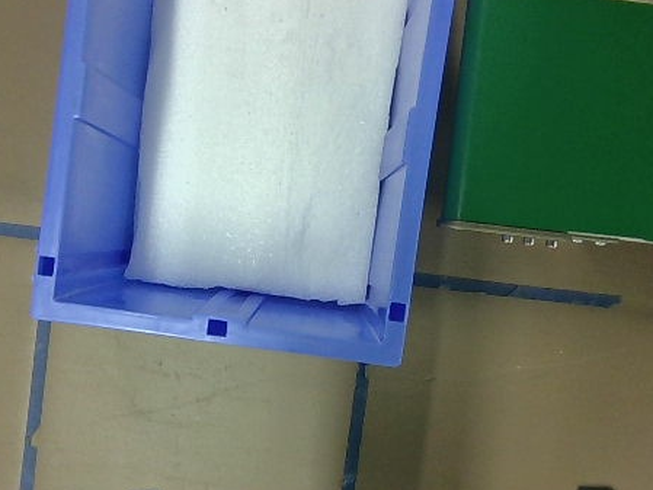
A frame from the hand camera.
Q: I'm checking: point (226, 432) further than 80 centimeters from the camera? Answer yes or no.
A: no
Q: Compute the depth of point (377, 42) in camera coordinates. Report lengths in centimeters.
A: 46.5
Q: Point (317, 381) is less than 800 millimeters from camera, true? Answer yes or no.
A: yes
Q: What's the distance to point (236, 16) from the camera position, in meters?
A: 0.463
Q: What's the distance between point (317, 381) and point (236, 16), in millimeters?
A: 266
